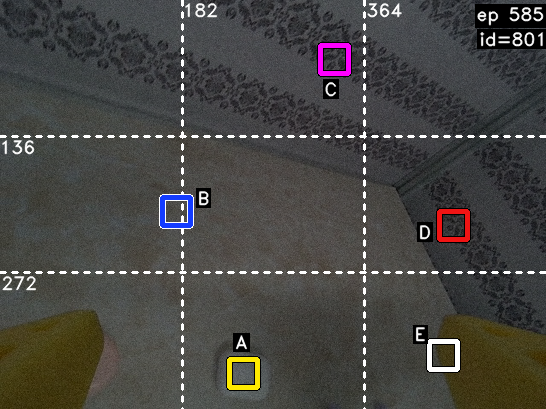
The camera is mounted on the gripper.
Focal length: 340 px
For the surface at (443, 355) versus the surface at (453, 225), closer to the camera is the surface at (443, 355).
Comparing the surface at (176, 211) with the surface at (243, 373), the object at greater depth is the surface at (176, 211).
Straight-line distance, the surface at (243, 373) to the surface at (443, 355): 291 millimeters.
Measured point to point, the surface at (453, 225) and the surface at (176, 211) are 643 millimeters apart.
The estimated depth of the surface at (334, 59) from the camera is 510 millimeters.
